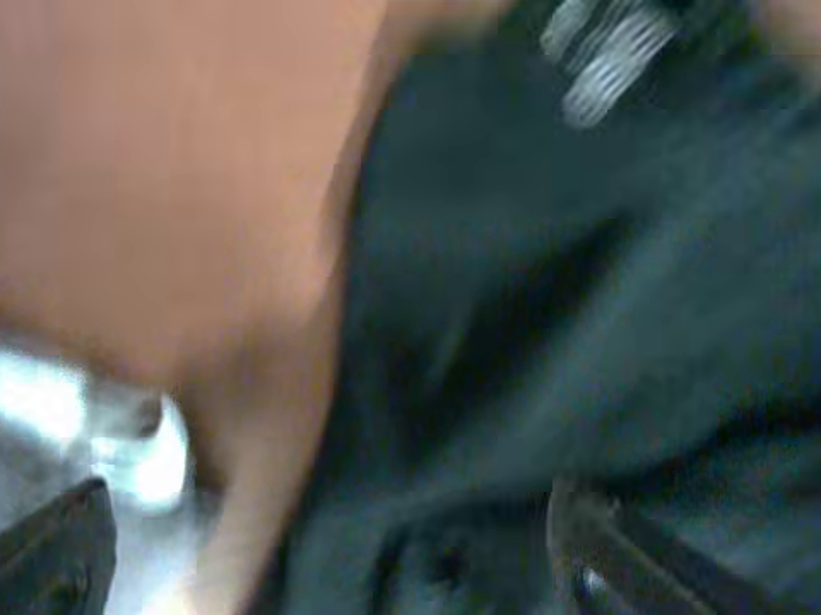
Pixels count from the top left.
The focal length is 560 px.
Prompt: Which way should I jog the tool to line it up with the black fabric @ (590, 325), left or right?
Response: Right.

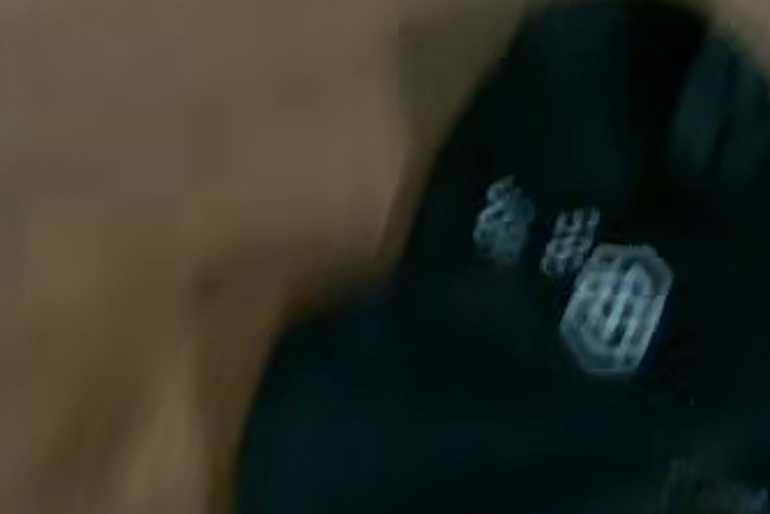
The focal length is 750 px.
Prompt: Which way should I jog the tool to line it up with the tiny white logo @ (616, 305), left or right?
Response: Right.

